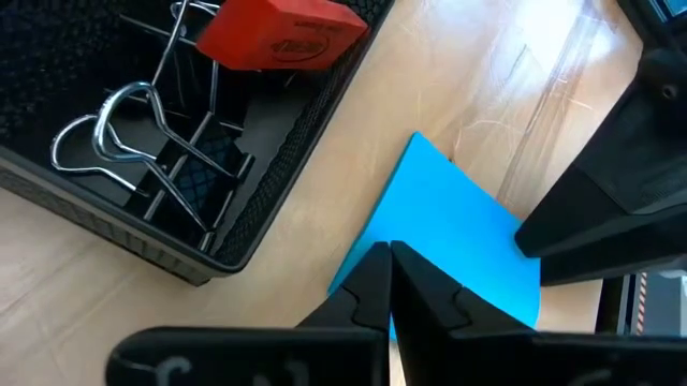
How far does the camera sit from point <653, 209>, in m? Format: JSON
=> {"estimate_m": 0.117}
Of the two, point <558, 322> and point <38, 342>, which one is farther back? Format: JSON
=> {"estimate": "point <558, 322>"}
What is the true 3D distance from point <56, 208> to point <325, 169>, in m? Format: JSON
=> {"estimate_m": 0.069}
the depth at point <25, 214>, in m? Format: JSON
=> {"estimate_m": 0.072}
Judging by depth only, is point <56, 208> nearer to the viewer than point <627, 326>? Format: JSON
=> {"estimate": true}
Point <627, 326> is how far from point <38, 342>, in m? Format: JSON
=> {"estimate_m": 0.246}
